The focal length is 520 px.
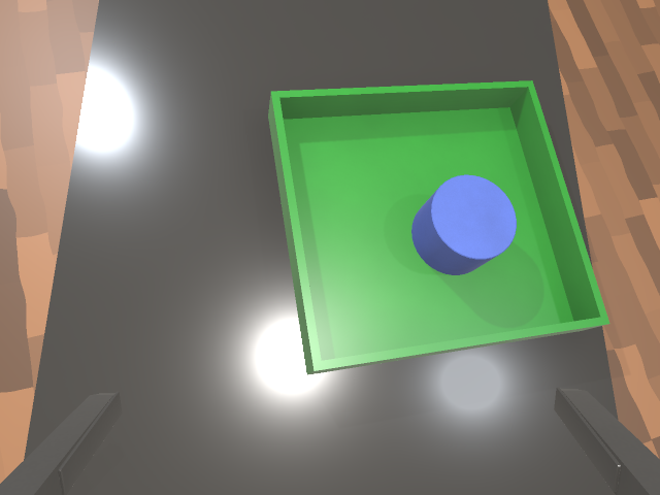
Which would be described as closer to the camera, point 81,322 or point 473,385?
point 81,322

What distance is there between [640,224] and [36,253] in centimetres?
44.9

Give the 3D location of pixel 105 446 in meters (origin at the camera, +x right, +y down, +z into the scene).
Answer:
(-0.132, 0.116, 0.304)

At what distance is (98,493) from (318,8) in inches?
15.11

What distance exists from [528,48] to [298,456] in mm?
385

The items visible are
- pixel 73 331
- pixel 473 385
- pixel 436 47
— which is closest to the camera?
pixel 73 331

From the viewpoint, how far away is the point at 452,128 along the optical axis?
41.3 cm

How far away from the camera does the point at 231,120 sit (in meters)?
0.38

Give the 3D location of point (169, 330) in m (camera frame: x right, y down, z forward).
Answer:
(-0.102, 0.053, 0.331)

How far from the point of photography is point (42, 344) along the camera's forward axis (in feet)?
1.03

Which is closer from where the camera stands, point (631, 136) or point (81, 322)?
point (81, 322)

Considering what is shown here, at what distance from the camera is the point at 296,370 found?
1.105ft

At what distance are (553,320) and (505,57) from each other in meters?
0.23

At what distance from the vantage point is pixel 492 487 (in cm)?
33.6

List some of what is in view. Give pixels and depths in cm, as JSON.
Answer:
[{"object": "cylinder", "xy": [463, 225], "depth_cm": 34.1}, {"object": "tray", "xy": [377, 199], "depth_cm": 38.2}]

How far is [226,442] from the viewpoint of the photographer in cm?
31.6

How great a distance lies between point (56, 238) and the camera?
13.23 inches

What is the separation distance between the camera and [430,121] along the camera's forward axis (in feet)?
1.35
